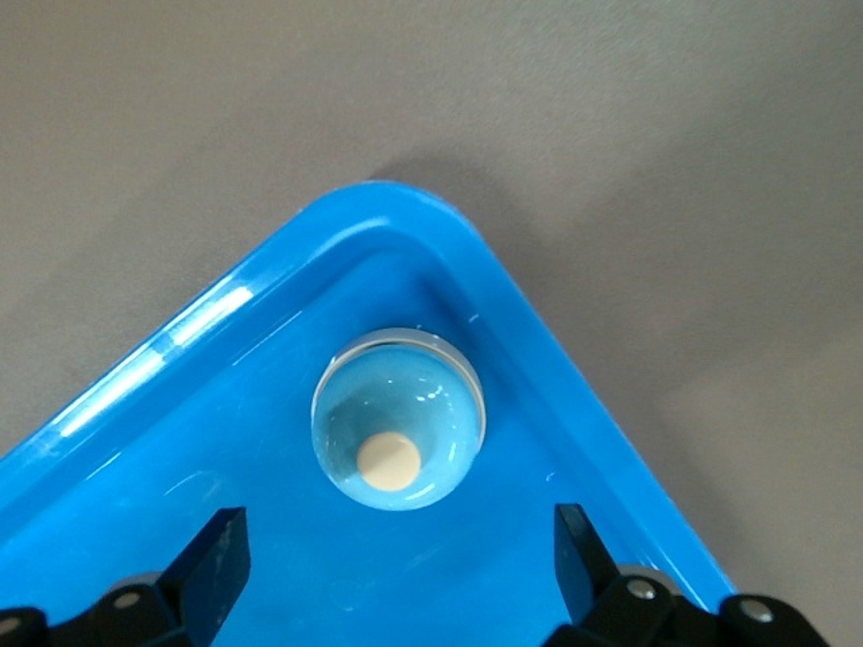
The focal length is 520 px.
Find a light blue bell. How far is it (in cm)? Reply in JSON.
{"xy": [399, 436], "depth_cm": 16.1}
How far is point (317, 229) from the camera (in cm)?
15.4
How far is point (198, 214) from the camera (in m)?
0.19
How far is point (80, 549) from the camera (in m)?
0.22
